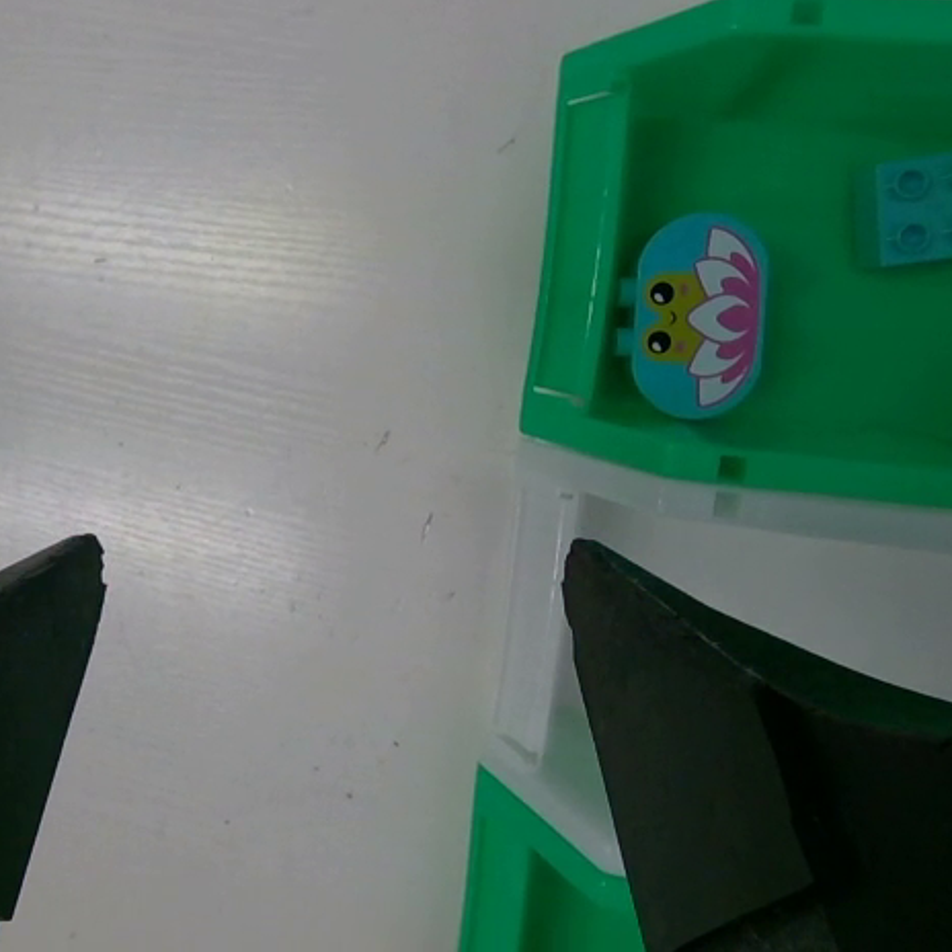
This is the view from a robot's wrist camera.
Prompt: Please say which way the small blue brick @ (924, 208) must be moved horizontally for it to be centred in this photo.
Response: left

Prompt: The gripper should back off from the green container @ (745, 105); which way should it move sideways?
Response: left

